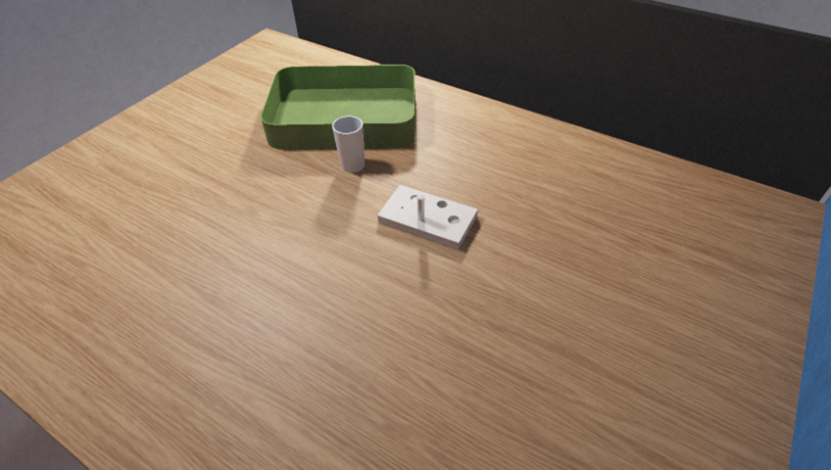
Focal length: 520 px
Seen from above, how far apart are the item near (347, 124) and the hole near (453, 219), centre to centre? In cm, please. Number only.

25

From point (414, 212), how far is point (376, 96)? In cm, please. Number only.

39

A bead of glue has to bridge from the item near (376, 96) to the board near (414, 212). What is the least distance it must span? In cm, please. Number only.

13

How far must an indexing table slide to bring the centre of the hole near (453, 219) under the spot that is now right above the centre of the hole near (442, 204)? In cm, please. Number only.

4

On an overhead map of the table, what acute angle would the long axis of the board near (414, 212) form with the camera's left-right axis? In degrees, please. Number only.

26

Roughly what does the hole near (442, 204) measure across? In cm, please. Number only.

2

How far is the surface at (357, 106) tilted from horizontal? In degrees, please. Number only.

0

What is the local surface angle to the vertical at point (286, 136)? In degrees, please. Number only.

0

